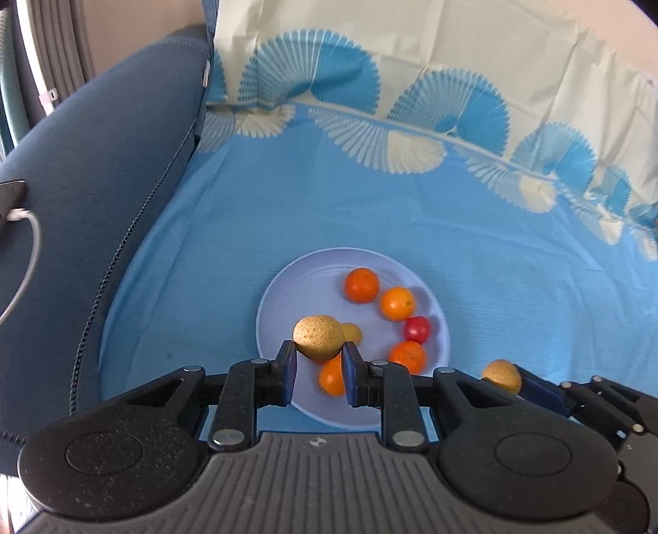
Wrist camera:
the tomato at pixel (362, 282) span across = 38 mm
